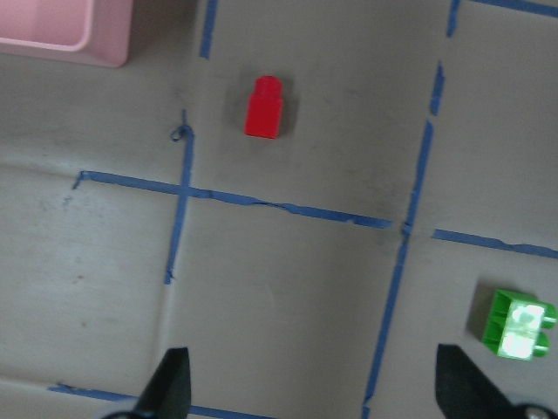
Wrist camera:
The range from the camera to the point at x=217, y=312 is 440 millimetres.
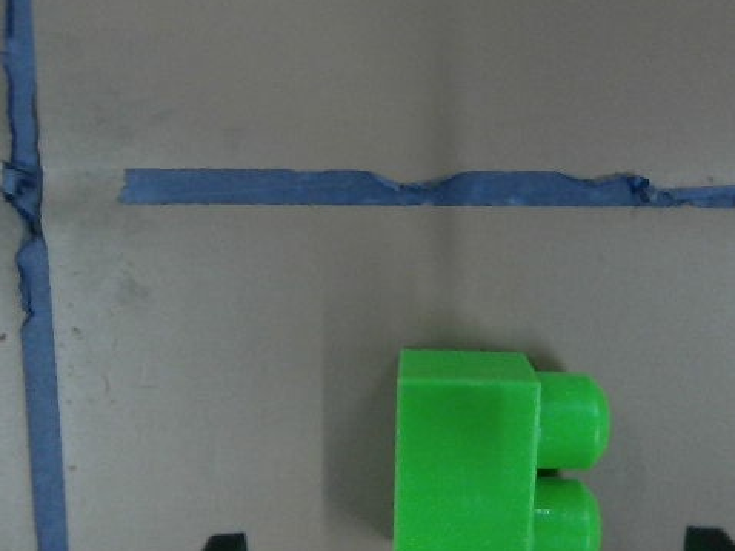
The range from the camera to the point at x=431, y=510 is 187 millimetres.
